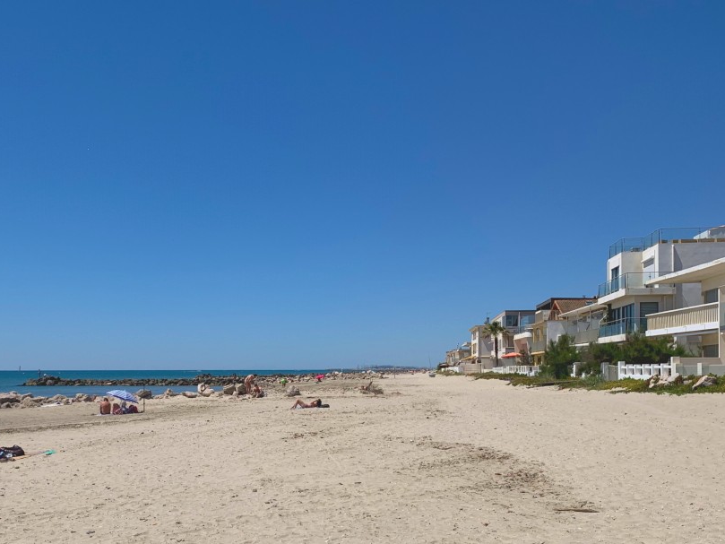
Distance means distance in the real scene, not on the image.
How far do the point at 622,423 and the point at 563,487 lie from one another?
8.25m

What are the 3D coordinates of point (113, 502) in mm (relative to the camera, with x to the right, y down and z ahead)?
(-3503, 3239, 9642)

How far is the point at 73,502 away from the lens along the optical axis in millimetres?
9717

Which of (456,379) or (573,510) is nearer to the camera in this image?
(573,510)

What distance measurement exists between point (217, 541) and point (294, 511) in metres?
1.50

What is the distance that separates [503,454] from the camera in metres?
13.1

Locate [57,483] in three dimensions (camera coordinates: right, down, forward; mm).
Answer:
(-4987, 3463, 11197)

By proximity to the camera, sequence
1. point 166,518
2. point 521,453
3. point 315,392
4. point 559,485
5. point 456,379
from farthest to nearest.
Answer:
1. point 456,379
2. point 315,392
3. point 521,453
4. point 559,485
5. point 166,518

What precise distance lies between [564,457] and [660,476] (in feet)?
6.92

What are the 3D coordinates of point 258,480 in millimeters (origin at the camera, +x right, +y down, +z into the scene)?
(-1651, 3313, 10952)

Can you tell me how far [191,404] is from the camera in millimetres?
35268

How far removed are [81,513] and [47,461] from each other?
5522mm

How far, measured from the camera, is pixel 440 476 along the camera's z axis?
11.1 meters

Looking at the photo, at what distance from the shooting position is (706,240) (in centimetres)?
4135

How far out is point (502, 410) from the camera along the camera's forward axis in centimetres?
2308

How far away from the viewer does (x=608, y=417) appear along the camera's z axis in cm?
1922

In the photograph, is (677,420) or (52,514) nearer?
(52,514)

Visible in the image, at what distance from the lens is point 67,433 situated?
20724 mm

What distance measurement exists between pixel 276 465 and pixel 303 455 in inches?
45.5

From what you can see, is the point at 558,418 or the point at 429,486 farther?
the point at 558,418

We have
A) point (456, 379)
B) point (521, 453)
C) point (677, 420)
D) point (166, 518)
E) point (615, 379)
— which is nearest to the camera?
point (166, 518)

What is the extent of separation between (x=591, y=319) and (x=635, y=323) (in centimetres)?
985

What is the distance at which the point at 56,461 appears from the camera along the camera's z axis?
13693 mm
